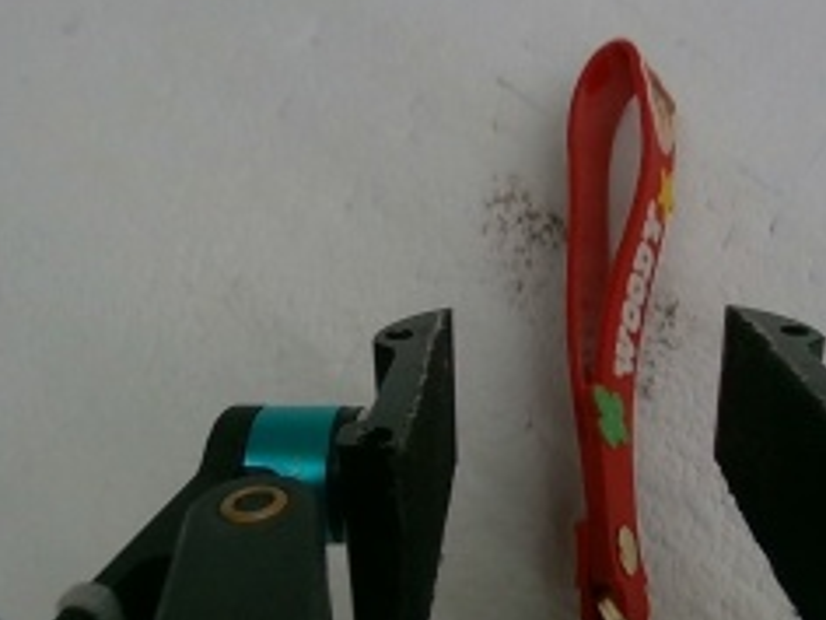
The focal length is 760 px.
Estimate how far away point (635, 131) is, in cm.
15.5
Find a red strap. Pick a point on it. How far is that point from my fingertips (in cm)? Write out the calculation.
Where the fingertips would meet: pixel (570, 386), depth ≈ 11.2 cm
Red strap: pixel (607, 288), depth ≈ 13.5 cm
Ahead = object depth - fingertip depth = 13.5 - 11.2 = 2.3 cm
Right of the fingertips ≈ 0.8 cm
Down from the fingertips ≈ -1.6 cm
Total distance = √(ahead² + right² + down²) = √(2.3² + 0.8² + (-1.6)²) = 2.9 cm
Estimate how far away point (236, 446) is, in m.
0.08
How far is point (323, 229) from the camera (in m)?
0.15
